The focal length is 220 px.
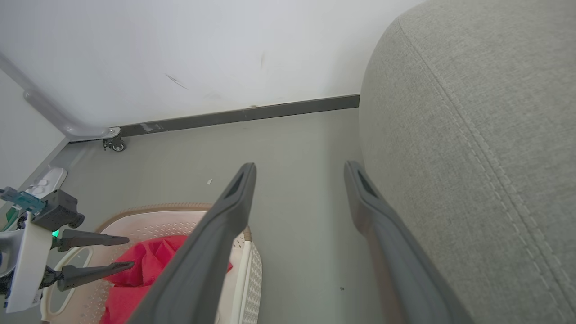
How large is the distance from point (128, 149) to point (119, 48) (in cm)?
33.2

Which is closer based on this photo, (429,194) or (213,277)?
(213,277)

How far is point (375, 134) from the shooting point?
0.286m

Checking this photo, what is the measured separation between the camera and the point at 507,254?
10.8 centimetres

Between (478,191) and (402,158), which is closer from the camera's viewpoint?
(478,191)

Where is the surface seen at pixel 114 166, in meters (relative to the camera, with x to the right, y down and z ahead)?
(-0.558, 0.020, 0.698)

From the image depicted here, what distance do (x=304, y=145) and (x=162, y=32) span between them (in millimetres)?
442

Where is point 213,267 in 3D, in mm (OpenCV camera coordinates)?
(-22, 31, 65)

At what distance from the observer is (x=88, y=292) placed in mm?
332

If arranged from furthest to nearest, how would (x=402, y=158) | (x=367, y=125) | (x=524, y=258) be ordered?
(x=367, y=125) > (x=402, y=158) > (x=524, y=258)

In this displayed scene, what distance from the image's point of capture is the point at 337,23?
19.23 inches

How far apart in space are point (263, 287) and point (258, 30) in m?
0.543

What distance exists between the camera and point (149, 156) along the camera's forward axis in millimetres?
695

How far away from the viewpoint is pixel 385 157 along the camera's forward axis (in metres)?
0.245

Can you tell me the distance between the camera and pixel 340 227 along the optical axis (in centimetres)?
45.3

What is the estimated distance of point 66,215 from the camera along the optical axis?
0.244 metres

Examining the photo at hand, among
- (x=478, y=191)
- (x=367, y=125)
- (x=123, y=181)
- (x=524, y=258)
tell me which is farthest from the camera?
(x=123, y=181)

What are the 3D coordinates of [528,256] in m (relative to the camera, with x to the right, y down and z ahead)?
(0.115, 0.046, 0.100)

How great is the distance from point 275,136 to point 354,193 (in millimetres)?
578

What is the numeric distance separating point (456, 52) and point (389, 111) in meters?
0.077

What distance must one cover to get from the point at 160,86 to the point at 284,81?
35.9cm

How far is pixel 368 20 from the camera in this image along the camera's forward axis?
48.2 centimetres

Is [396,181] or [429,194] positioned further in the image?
[396,181]
